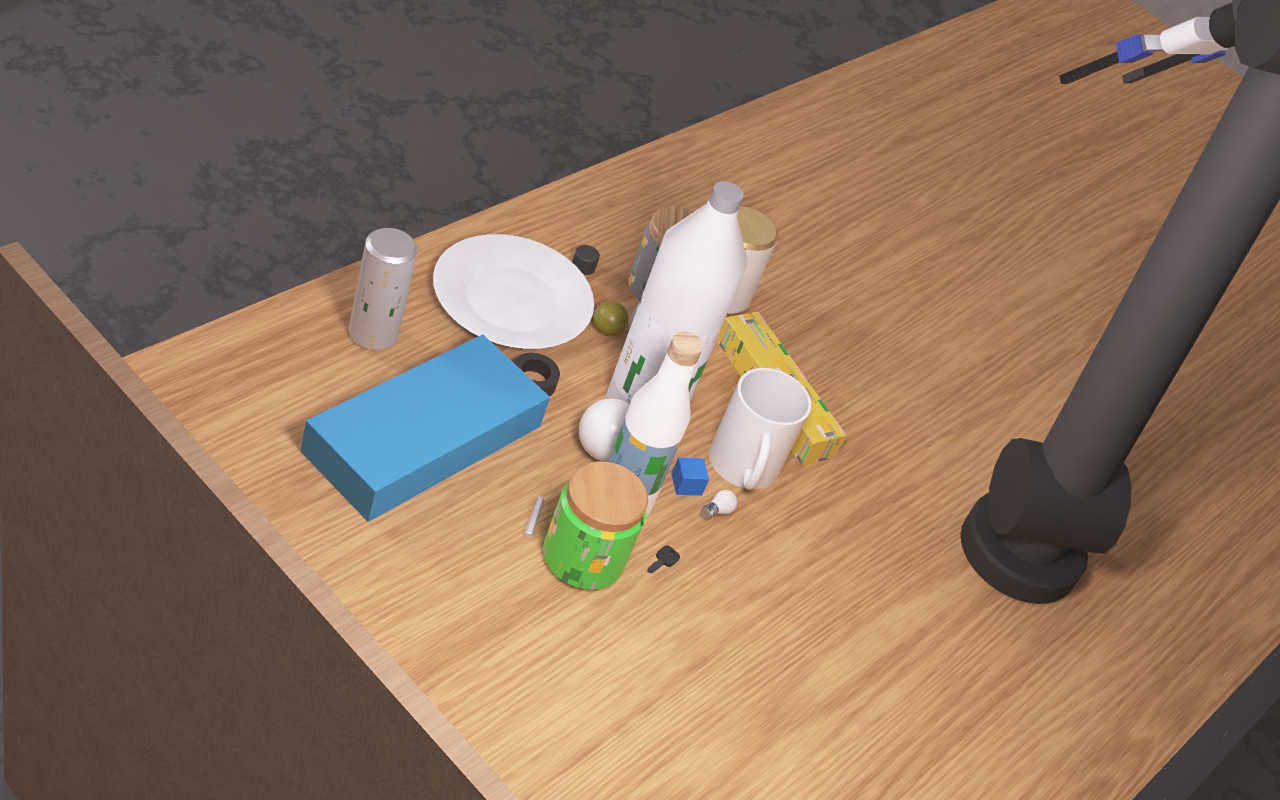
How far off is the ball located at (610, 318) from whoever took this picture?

1.83 meters

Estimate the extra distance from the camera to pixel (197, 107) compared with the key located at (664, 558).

1.40 meters

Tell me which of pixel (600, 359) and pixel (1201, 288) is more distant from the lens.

pixel (600, 359)

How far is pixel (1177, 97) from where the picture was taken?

2.58 meters

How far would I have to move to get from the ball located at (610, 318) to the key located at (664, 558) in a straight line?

0.31 meters

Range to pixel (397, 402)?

1.64 meters

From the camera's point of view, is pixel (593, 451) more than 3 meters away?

no

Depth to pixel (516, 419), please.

1.67 meters

